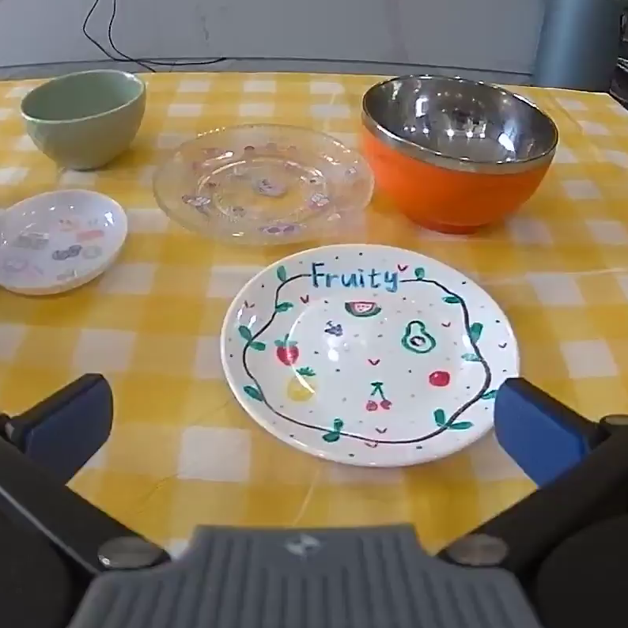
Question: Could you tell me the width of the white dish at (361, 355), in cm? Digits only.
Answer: 14.6

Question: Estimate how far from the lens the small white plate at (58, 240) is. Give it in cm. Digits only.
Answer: 35.5

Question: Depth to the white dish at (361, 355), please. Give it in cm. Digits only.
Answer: 28.9

